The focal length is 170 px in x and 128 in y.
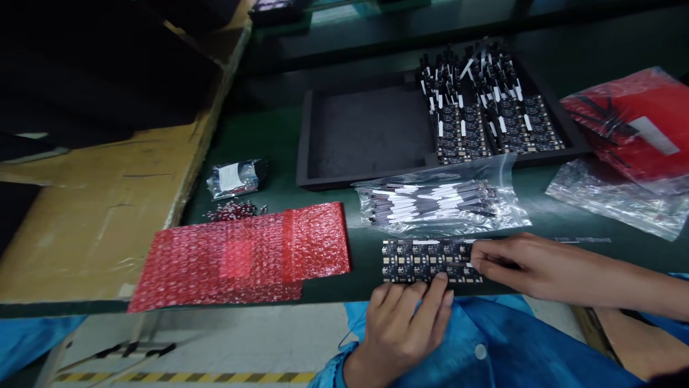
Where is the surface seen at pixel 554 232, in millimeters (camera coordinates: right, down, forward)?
(278, 71, 161)

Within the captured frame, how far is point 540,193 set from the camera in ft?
0.602

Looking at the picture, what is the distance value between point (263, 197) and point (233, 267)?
154 mm

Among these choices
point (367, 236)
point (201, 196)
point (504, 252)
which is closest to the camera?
point (504, 252)

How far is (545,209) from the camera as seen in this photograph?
17.5 centimetres

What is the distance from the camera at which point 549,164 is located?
0.197 m

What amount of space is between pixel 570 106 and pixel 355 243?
1.450 feet

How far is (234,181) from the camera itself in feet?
1.264

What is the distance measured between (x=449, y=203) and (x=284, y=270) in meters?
0.285

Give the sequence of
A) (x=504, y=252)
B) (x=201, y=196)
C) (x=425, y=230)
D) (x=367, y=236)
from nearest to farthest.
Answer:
(x=504, y=252)
(x=425, y=230)
(x=367, y=236)
(x=201, y=196)

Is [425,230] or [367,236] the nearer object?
[425,230]

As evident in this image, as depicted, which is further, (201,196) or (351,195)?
(201,196)

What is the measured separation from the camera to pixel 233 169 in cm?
38.9

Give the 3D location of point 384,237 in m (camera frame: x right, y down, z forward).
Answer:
(0.061, 0.088, 0.257)

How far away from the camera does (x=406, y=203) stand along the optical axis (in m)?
0.256

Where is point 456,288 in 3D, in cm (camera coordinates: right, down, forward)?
(14.6, 17.0, 20.0)

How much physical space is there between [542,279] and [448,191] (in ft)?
0.544

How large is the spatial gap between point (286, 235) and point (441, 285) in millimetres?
244

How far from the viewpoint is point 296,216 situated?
0.322 meters

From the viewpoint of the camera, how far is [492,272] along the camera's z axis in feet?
0.480

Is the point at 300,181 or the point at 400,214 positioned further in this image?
the point at 300,181

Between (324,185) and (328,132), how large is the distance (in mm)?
151

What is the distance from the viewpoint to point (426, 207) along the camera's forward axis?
0.794 feet
